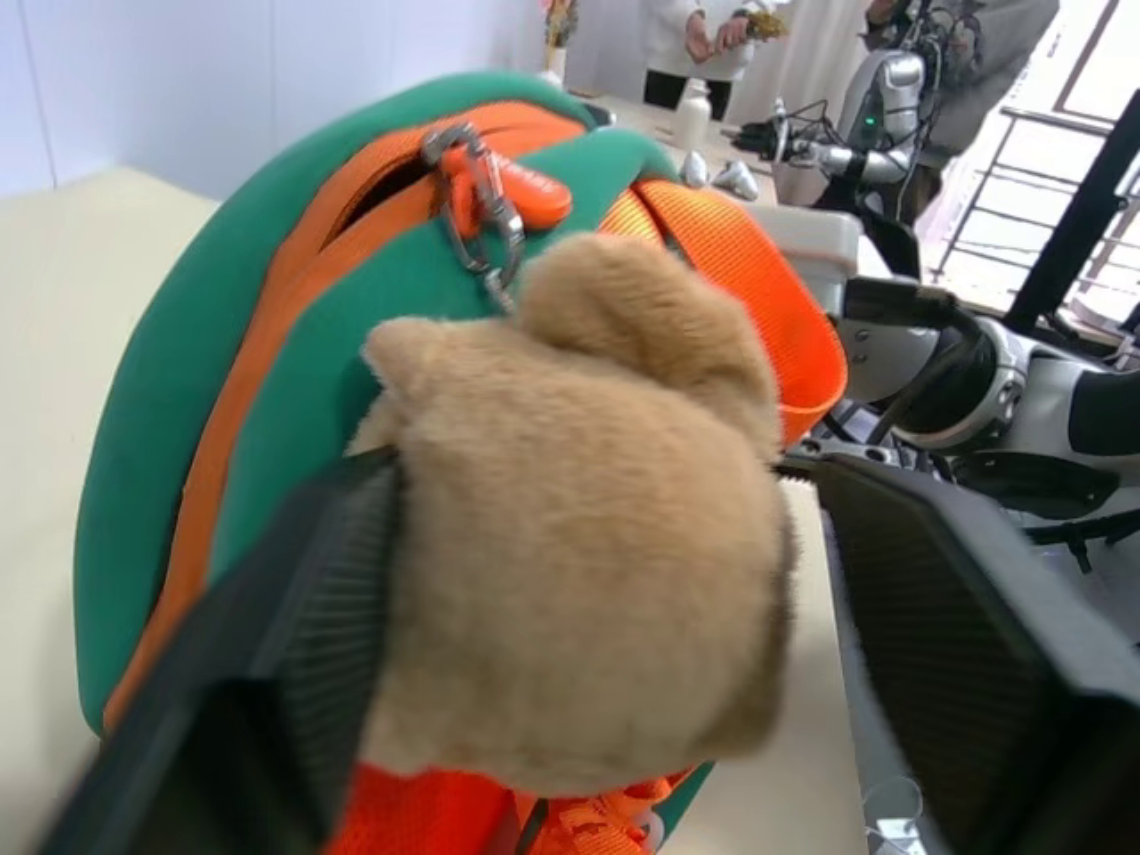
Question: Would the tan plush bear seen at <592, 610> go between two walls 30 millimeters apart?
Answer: no

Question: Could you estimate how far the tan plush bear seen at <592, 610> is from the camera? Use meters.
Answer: 0.082 meters

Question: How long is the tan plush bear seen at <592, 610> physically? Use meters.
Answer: 0.074 meters

